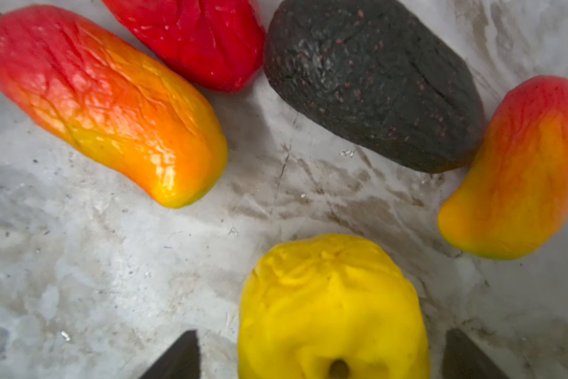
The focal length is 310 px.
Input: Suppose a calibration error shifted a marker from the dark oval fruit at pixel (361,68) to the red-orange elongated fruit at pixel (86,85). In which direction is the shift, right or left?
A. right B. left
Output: B
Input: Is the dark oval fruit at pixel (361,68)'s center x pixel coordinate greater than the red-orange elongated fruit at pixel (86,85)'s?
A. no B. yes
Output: B
